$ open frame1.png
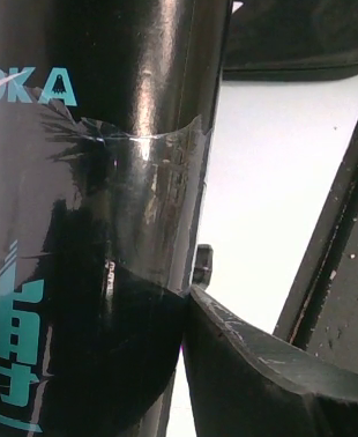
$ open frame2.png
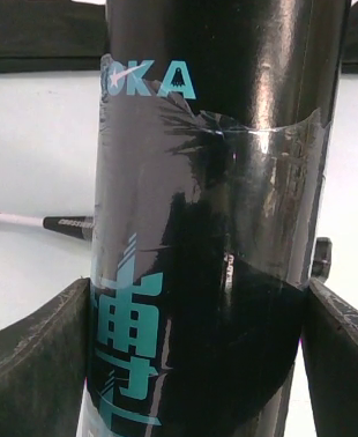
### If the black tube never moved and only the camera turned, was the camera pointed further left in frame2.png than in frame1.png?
yes

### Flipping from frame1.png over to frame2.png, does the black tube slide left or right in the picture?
right

